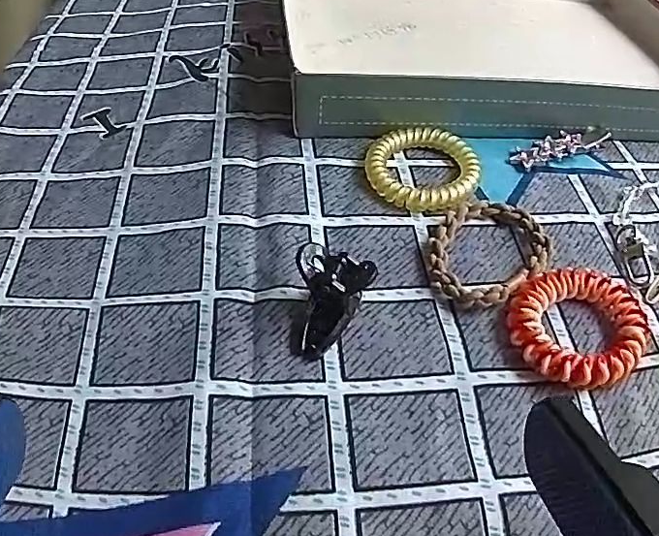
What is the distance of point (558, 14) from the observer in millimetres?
415

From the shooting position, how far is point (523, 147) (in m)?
0.29

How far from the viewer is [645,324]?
20.0 cm

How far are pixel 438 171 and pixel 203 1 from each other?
24.6 cm

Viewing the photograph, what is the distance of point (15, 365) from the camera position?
0.19 meters

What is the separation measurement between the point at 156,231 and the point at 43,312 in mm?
58

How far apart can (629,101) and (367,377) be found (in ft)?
0.68

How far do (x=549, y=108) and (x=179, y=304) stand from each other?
202mm

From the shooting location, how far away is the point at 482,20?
38.9 centimetres

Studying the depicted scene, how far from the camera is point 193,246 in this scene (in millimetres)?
231

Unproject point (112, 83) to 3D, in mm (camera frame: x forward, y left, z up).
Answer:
(322, 126, 107)

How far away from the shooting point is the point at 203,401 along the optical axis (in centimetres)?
18.4

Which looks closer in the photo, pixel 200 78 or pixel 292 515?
pixel 292 515

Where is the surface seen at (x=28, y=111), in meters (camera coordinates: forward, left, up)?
(0.297, 0.168, 0.086)

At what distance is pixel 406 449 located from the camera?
0.18m

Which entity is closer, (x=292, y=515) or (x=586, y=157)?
(x=292, y=515)

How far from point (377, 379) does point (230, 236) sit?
0.08 meters

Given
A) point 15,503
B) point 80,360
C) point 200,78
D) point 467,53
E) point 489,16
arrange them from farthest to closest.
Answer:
point 489,16
point 467,53
point 200,78
point 80,360
point 15,503

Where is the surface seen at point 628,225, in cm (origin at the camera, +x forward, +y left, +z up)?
(24.1, -13.3, 1.7)

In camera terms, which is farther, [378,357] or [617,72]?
[617,72]

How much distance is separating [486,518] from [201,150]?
0.661 feet

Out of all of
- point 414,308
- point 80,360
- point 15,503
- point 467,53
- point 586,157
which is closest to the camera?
point 15,503

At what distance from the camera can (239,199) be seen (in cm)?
24.9
